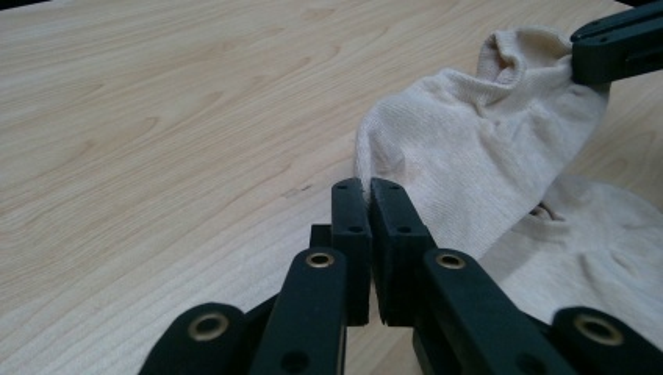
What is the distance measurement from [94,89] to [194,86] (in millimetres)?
73

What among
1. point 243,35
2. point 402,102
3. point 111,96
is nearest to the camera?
point 402,102

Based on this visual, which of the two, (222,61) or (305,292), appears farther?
(222,61)

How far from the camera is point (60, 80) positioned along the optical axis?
0.257m

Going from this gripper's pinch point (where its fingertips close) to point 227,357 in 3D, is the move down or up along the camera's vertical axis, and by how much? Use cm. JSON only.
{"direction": "down", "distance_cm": 1.9}

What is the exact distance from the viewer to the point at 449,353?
0.065 metres

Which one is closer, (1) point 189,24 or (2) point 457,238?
(2) point 457,238

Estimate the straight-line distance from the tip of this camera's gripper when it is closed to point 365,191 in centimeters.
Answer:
0.5

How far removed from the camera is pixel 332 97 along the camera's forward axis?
10.20 inches

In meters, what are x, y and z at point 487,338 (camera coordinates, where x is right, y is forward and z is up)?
(0.024, 0.051, -0.023)

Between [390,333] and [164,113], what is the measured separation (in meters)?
0.206

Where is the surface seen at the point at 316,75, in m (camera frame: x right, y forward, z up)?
(-0.011, 0.277, 0.091)

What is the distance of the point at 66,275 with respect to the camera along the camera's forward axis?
0.533 feet

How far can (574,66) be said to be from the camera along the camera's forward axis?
16.3cm

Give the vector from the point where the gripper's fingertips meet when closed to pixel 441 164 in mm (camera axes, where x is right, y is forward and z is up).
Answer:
(36, 28, 16)

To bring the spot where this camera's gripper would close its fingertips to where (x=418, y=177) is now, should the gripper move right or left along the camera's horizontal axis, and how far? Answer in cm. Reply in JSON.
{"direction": "right", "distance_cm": 2.4}

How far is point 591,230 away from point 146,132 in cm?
28.0

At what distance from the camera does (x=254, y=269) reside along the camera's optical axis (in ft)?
0.555

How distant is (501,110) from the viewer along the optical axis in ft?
0.533

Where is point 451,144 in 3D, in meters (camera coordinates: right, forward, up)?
(0.053, 0.149, 0.019)

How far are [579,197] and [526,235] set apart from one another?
48 millimetres

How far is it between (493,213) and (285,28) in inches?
10.64

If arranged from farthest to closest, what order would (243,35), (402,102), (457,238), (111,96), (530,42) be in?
(243,35)
(111,96)
(530,42)
(402,102)
(457,238)

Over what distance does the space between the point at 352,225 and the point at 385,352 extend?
0.310 ft

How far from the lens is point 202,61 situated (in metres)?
0.282

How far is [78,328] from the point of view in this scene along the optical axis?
0.148m

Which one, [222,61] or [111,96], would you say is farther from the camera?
[222,61]
